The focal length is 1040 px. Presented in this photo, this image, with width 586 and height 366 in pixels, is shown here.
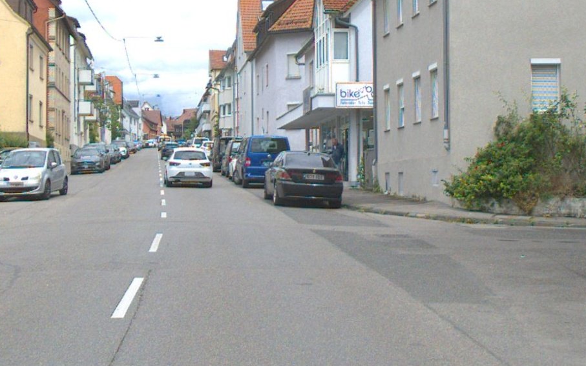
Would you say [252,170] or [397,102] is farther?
[252,170]

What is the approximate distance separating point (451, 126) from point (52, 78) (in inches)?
2081

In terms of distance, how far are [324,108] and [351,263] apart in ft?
91.0

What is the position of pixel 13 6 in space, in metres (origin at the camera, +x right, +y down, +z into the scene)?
(-16.50, -9.94, 60.90)

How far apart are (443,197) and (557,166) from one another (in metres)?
3.15

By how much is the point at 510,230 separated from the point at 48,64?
5846 cm

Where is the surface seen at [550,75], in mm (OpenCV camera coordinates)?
(6582, -2632, 26837)

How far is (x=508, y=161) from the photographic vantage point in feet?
84.8

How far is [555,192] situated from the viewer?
2576cm

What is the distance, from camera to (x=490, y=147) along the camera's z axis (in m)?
26.0

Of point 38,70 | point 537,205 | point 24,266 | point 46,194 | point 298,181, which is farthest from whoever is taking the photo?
point 38,70

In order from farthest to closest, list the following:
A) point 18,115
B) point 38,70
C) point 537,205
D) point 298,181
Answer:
point 38,70, point 18,115, point 298,181, point 537,205

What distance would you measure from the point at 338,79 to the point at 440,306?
31365mm

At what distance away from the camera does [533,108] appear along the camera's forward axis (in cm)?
2666

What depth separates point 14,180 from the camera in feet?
104

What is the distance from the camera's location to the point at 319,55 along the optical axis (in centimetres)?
4408

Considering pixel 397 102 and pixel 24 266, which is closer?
pixel 24 266

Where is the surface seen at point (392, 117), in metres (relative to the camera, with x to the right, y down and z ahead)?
(3.15, -2.01, 33.25)

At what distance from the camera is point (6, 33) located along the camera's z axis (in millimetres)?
58415

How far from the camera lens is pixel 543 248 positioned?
17281 mm

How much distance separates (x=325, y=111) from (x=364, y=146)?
272 centimetres

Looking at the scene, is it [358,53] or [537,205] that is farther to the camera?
[358,53]

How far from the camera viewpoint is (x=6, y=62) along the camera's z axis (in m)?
58.4
